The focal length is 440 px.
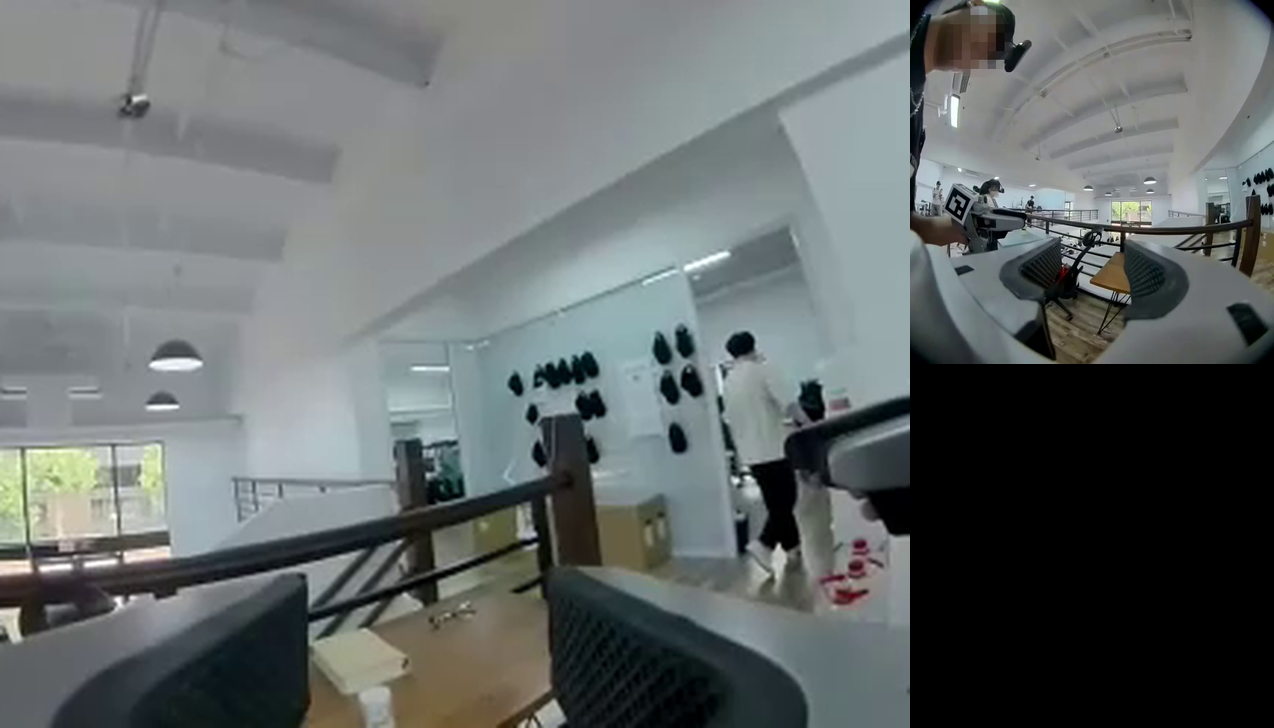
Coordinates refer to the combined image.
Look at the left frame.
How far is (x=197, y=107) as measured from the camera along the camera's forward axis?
2653mm

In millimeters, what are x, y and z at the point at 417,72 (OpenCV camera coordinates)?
(-222, -1920, 2591)

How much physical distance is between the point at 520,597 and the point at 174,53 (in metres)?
3.414

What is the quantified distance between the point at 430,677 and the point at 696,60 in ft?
6.905

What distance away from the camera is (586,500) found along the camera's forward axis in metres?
1.961

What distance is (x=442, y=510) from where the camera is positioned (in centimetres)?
147.8

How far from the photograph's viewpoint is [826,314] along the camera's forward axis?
8.335ft

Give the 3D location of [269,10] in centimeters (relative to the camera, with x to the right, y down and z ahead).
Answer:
(-101.1, -197.9, 195.2)

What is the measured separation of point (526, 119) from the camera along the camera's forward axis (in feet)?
6.677

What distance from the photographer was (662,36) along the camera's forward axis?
1.448 m

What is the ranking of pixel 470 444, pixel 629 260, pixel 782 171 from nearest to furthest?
pixel 782 171, pixel 629 260, pixel 470 444

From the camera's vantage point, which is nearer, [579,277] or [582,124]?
[582,124]

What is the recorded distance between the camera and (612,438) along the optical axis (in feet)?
12.761

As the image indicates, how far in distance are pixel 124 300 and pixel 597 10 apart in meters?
5.592

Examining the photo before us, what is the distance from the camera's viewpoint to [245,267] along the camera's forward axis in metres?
4.993

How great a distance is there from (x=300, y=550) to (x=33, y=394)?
571.5cm

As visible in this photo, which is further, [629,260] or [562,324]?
[562,324]

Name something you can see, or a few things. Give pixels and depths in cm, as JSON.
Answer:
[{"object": "white container", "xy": [376, 711], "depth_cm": 64.5}, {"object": "table", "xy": [442, 705], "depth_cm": 72.4}]
